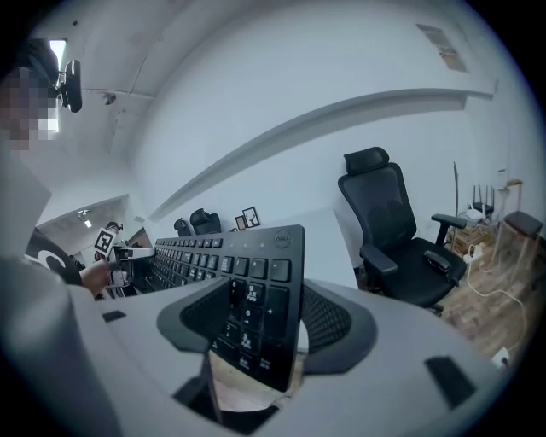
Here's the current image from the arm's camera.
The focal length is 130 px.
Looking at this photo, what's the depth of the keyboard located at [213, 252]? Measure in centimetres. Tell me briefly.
Estimated at 13.2 cm.
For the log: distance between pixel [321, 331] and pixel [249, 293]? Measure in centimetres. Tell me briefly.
Close to 6.3 cm.
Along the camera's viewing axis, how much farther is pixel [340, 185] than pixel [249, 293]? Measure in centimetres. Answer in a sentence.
The gap is 51.5 cm.
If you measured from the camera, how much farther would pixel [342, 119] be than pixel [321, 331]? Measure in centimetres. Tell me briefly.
About 57.2 cm further away.
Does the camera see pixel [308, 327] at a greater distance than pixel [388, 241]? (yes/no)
No.
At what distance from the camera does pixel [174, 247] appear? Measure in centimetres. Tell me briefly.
Close to 18.2 cm.
